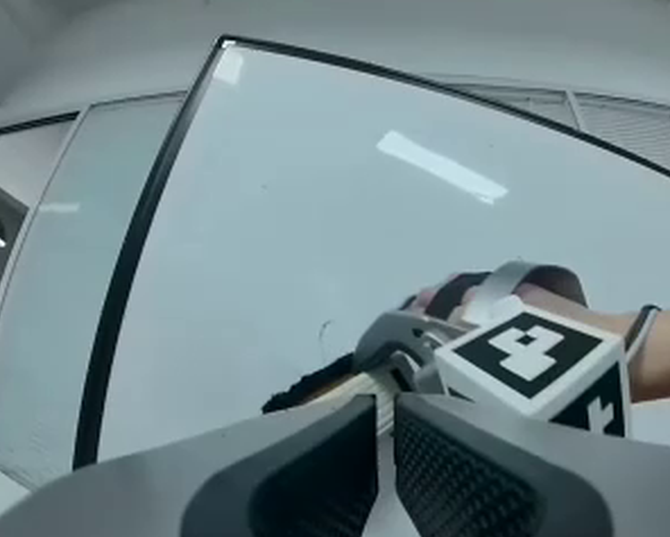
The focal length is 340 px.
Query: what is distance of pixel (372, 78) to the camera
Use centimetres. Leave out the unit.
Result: 41.2
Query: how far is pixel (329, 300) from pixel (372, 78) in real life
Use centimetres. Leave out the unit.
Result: 30.5
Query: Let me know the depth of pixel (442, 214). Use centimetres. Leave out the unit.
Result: 35.8
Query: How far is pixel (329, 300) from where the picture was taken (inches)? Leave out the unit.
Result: 12.0
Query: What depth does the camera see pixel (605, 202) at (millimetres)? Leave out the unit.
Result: 419
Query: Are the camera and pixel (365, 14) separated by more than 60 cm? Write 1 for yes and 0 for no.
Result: 1
